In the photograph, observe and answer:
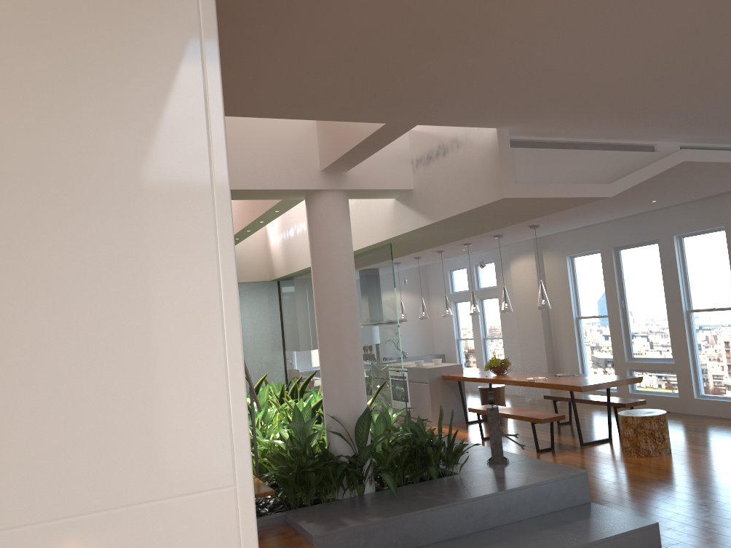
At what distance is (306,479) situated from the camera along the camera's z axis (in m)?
4.45

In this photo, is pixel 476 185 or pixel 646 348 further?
pixel 646 348

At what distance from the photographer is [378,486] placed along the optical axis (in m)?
4.89

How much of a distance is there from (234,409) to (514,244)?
1063 centimetres

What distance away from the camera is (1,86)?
1.04 m

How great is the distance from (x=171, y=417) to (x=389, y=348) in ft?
16.0

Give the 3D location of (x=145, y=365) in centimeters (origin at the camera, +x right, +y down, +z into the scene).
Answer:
(-37, 15, 108)

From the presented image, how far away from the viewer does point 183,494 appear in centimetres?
109

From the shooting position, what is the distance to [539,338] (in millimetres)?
10856

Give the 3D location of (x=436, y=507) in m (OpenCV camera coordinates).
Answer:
(0.45, 1.49, 4.13)

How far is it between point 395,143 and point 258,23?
271cm

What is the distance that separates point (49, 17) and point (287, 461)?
399 cm

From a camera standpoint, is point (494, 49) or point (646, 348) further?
point (646, 348)

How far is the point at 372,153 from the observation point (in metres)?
4.33

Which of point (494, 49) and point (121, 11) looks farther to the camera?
point (494, 49)

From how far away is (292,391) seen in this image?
7.40 m

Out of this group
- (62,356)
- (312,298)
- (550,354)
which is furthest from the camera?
(550,354)

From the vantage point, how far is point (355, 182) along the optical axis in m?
4.82

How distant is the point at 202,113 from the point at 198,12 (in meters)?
0.19

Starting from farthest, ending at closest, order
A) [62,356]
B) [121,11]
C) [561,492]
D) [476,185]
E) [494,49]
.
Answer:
[561,492] > [476,185] > [494,49] > [121,11] > [62,356]

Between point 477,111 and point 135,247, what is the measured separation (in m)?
2.88

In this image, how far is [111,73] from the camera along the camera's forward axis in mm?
1111

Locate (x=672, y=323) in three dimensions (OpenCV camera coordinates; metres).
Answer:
(4.08, 0.66, 8.56)
